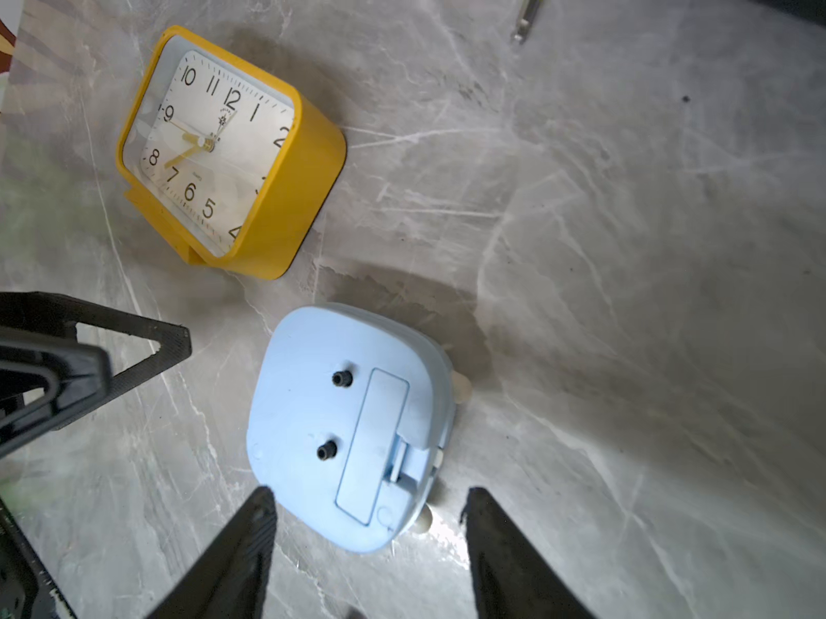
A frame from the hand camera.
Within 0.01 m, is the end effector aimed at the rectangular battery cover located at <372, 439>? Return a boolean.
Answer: false
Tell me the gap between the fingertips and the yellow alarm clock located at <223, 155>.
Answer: ~19.9 cm
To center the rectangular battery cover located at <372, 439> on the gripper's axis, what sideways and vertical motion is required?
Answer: right by 0.1 cm / down by 2.0 cm
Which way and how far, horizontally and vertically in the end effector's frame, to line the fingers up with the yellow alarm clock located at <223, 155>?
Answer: left by 8.9 cm / up by 7.1 cm
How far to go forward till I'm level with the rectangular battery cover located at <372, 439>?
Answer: ~4.3 cm
